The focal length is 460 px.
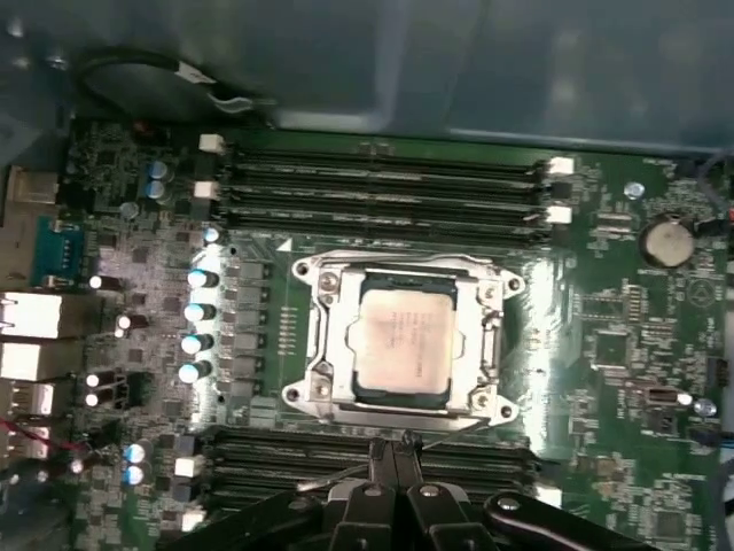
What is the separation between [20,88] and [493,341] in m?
0.20

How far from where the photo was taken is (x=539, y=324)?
0.20 meters

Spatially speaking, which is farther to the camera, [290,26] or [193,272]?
[193,272]

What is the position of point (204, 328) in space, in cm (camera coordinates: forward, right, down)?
(20.5, -7.3, 2.1)

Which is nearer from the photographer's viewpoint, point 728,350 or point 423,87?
point 423,87

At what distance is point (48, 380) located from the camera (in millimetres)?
190

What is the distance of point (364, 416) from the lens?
20.1cm

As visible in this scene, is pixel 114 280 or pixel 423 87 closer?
pixel 423 87

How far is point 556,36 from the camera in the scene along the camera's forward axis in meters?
0.13

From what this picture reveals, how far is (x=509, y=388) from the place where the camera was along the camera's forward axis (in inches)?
7.94

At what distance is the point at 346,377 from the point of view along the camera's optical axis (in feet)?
0.65

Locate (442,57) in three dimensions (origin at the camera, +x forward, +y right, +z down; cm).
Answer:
(14.4, 2.4, -7.2)

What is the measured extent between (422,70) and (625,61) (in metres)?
0.06

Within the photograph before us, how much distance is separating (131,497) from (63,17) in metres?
0.19

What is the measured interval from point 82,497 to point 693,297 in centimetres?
29.0

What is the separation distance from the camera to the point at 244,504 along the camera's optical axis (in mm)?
193

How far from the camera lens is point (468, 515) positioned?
99 mm

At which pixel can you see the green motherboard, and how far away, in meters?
(596,333), 0.203 meters

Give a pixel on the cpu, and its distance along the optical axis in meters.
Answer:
(401,340), 0.196 meters
